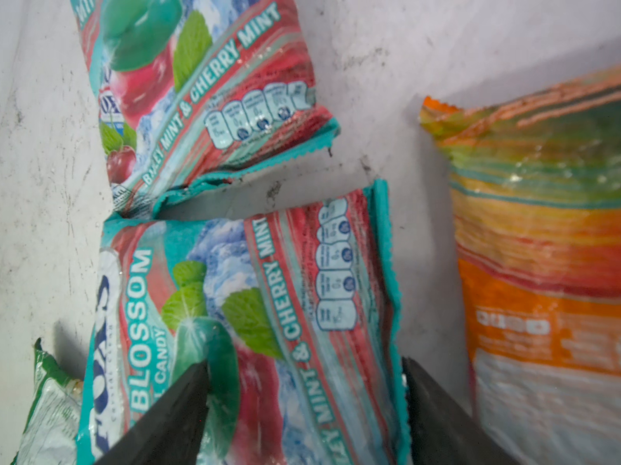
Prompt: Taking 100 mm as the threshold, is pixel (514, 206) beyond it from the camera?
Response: No

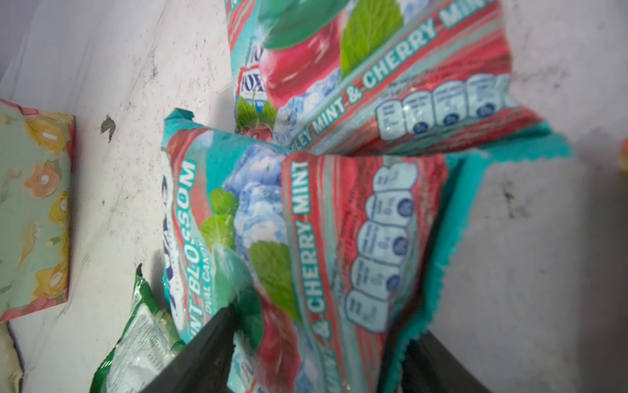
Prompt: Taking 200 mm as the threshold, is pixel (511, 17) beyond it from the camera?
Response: No

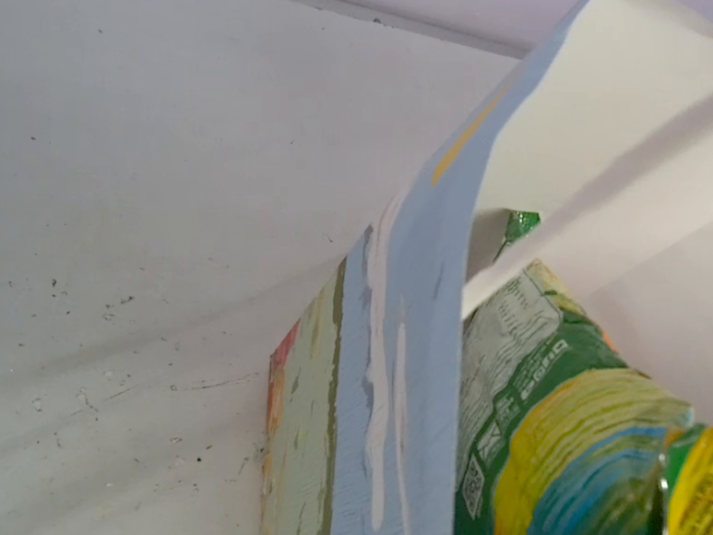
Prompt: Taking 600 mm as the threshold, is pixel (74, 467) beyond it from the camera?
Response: No

